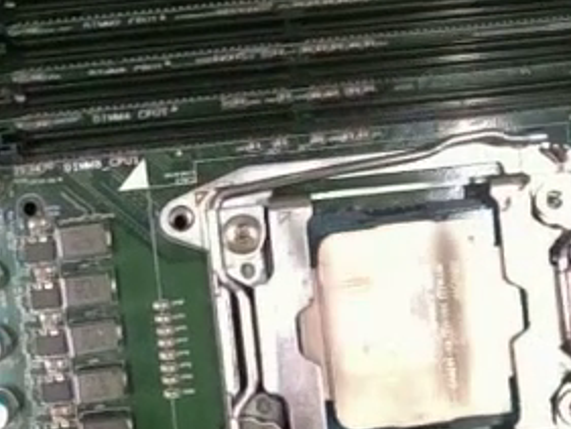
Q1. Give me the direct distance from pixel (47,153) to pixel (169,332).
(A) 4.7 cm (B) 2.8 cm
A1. A

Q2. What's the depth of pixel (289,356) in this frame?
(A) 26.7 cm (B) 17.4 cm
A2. B

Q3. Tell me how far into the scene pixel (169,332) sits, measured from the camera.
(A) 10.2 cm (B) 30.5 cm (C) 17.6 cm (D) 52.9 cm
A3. C

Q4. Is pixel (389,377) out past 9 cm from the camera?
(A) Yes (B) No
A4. A

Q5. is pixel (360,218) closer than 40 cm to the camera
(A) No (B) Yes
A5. B

